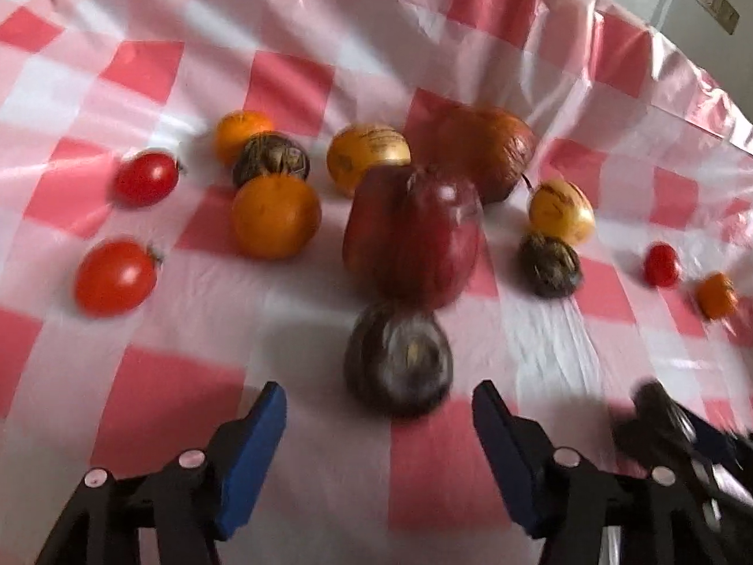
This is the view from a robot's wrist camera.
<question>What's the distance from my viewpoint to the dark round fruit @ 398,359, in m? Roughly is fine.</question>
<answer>Roughly 0.12 m</answer>
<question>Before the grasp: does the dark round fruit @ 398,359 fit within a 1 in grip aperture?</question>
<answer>No</answer>
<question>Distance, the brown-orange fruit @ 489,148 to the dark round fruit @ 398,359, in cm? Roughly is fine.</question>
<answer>Roughly 14 cm</answer>
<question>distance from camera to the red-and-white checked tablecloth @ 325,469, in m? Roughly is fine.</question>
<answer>Roughly 0.11 m</answer>
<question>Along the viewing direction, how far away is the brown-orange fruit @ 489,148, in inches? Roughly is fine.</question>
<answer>Roughly 7 in</answer>
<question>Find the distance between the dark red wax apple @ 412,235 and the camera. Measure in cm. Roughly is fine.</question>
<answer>Roughly 13 cm</answer>
